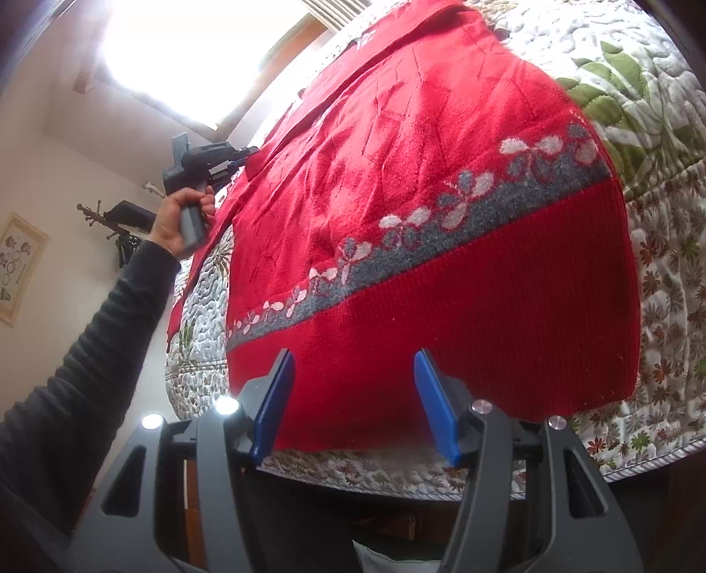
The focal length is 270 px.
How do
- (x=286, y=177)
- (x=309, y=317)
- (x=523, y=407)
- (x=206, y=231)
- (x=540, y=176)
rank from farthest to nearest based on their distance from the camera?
(x=206, y=231)
(x=286, y=177)
(x=309, y=317)
(x=523, y=407)
(x=540, y=176)

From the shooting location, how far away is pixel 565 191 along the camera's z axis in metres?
0.082

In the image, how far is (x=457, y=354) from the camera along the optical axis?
0.123m

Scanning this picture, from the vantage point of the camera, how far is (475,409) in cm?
7.5

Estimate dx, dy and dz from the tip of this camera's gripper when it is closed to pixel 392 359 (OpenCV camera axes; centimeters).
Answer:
(1.9, 0.2, 1.5)

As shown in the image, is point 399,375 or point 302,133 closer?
point 399,375

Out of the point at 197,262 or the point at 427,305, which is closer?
the point at 427,305

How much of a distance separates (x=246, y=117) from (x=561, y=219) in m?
2.427

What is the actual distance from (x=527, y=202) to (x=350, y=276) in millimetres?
105

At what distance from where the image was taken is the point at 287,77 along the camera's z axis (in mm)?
1552

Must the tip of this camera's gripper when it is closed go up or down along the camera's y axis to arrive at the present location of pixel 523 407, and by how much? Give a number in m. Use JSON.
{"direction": "down", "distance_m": 0.024}

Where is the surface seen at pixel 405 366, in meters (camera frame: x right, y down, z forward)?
(0.027, 0.042, 0.140)

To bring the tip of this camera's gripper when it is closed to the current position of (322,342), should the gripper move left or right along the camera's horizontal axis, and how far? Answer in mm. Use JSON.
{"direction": "left", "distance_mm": 23}

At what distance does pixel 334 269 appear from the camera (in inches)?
6.92

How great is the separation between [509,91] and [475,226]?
82 millimetres

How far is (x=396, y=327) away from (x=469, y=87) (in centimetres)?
15.2

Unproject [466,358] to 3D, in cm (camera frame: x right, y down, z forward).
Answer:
(5.4, 3.4, 12.1)

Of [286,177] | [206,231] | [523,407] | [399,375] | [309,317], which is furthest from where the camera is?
[206,231]

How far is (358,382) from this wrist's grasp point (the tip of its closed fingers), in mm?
36

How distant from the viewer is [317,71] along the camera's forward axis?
40.9 cm

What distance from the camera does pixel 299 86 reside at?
454 mm

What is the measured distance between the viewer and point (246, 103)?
170.7cm

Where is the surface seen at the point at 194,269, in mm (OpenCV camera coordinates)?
(-336, -43, 496)

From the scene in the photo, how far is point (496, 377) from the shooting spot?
0.114 m

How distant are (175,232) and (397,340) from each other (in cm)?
34.5

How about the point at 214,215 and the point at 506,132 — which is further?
the point at 214,215

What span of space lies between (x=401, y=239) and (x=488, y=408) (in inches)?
3.68
